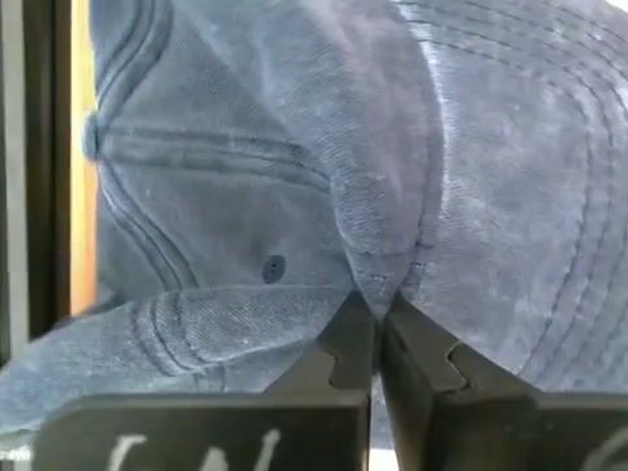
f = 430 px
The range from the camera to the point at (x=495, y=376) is 0.06 m.
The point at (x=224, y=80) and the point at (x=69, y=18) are 0.05 m apart.
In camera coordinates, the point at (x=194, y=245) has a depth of 0.12 m.
